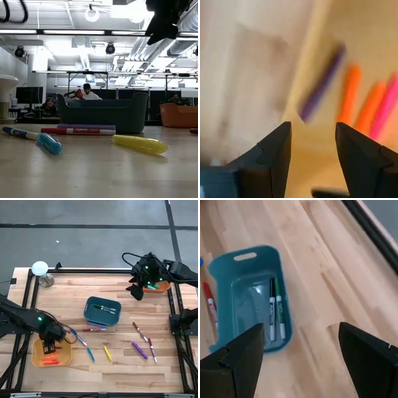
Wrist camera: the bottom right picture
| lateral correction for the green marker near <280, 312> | Left |
